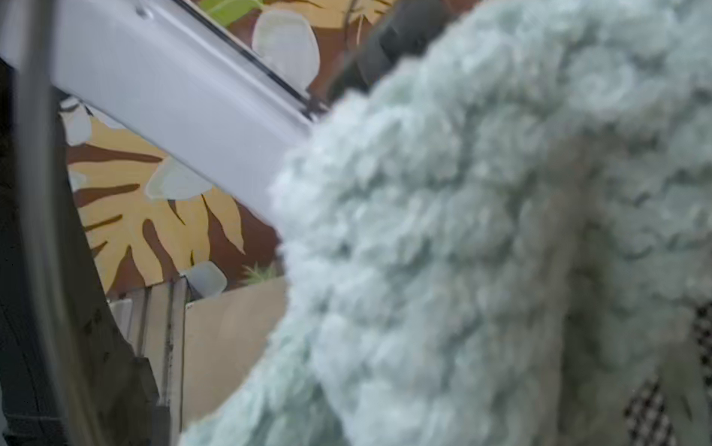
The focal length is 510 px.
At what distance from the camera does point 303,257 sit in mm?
64

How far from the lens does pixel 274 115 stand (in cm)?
23.5

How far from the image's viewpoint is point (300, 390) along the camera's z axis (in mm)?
75

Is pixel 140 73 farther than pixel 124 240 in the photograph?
No

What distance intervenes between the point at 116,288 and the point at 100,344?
0.382 metres

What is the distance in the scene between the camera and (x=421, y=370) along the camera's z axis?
5.9cm

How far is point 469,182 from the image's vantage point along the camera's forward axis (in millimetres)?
56

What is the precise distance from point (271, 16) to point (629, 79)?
596 mm

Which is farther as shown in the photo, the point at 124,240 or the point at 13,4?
the point at 124,240

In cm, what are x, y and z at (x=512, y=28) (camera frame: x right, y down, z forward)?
(1.9, -2.2, 5.6)

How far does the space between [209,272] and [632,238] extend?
733mm

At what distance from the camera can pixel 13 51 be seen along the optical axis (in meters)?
0.236

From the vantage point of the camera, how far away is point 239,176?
24.8 centimetres

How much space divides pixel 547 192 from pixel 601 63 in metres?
0.016

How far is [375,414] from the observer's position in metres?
0.063

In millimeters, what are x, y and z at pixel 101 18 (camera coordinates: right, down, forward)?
(-101, -78, 223)

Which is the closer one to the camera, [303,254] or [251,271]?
[303,254]

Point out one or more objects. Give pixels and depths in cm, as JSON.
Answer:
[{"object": "fluffy pale teal cloth", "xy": [511, 247], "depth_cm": 5.7}]
